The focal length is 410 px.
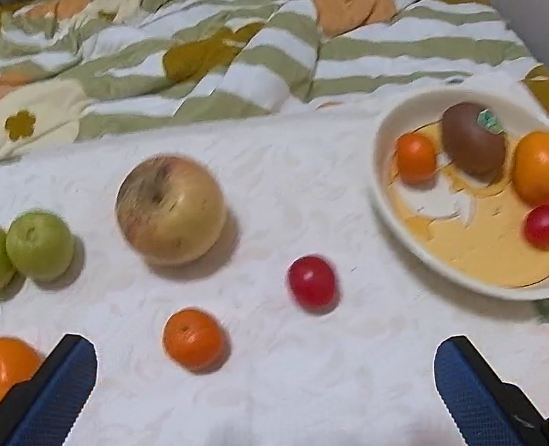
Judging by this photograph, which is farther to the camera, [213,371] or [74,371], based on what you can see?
[213,371]

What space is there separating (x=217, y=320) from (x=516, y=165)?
0.811 feet

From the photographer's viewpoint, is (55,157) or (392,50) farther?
(392,50)

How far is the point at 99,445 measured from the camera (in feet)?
0.68

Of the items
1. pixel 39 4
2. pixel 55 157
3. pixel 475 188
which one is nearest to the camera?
pixel 475 188

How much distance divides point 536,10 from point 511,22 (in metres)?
0.14

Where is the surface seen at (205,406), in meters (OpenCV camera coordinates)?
(-0.040, 0.108, 0.220)

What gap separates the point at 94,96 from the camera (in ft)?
2.23

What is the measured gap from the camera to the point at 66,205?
31.6 cm

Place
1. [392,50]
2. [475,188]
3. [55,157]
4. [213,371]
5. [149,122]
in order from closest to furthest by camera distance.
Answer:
[213,371] < [475,188] < [55,157] < [149,122] < [392,50]

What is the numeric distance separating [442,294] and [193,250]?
16.5 centimetres

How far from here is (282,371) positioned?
0.755ft

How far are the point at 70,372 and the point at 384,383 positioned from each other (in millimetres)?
185

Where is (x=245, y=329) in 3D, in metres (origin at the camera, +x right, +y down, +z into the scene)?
(-0.018, 0.067, 0.247)

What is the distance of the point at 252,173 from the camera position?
1.046ft

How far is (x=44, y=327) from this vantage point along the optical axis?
25.3 centimetres

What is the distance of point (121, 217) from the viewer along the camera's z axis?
245 millimetres

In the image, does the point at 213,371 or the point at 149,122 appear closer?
the point at 213,371

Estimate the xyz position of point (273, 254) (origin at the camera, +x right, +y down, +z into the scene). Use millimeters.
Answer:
(-1, 22, 277)

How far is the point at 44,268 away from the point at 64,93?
0.56 meters

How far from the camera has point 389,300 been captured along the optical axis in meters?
0.25

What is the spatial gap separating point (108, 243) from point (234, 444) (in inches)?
6.87

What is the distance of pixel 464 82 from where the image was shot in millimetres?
371
